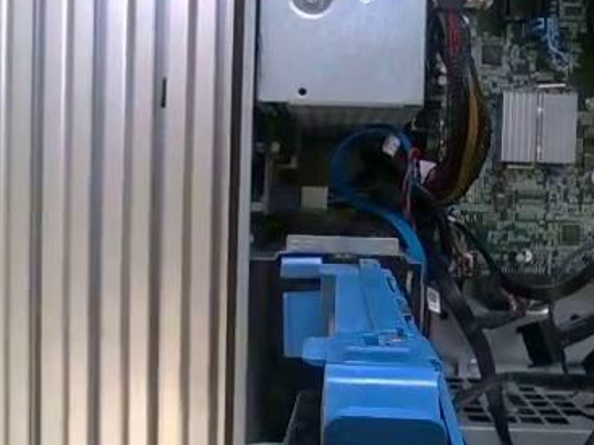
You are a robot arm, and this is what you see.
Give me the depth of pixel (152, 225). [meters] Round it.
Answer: 0.42 meters
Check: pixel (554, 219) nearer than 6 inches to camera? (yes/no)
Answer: no
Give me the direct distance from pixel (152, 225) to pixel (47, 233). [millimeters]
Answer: 69 millimeters
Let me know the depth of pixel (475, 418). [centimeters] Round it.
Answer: 32 centimeters
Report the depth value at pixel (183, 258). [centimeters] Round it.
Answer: 41 centimeters
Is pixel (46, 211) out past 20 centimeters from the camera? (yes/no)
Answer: yes
